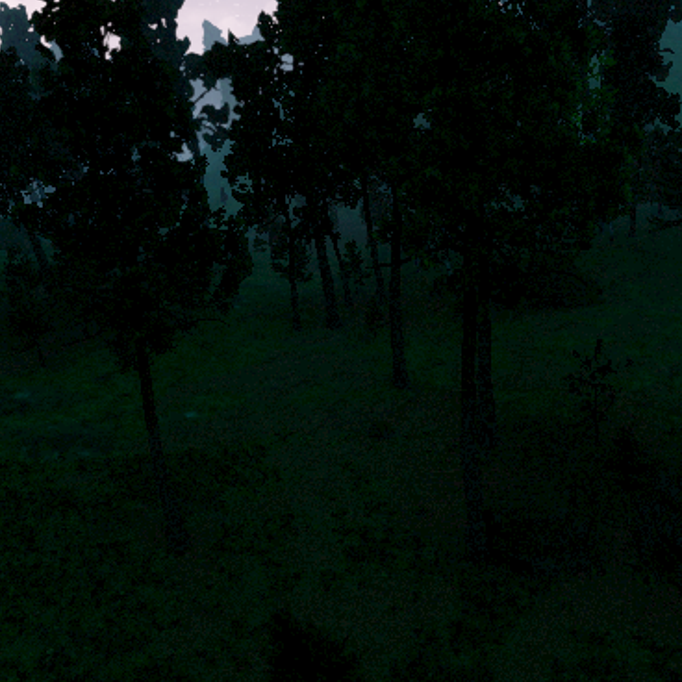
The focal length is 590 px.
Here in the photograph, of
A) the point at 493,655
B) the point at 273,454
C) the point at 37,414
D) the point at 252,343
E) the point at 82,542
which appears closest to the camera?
the point at 493,655

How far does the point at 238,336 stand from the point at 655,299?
1569 inches

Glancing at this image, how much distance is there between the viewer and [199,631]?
25.1 metres

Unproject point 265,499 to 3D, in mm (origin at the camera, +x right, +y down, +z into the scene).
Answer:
(-3885, 8241, 32597)

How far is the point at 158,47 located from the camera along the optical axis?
77.8m

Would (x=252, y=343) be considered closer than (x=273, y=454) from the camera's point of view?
No

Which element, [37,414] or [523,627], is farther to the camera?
[37,414]

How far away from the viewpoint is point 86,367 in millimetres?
46694

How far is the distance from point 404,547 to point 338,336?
2884 cm

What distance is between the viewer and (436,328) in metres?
57.1

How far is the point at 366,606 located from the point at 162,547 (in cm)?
1018

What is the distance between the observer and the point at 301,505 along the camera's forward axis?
31864mm

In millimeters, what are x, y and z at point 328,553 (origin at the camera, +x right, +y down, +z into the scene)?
(-470, 9516, 28043)

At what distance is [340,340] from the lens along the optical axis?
5397cm

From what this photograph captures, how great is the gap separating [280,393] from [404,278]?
101 feet

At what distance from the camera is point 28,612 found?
25.0 m

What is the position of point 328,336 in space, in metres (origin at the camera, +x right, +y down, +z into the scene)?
(-1.01, -0.60, 55.16)

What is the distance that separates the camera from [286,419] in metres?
40.5

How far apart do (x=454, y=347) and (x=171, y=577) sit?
31.8 meters

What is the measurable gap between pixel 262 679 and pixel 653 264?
5734 cm

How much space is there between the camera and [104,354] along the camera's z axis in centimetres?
4942

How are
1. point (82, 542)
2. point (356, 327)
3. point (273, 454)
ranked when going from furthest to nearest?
point (356, 327) → point (273, 454) → point (82, 542)

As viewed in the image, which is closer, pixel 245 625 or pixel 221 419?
pixel 245 625
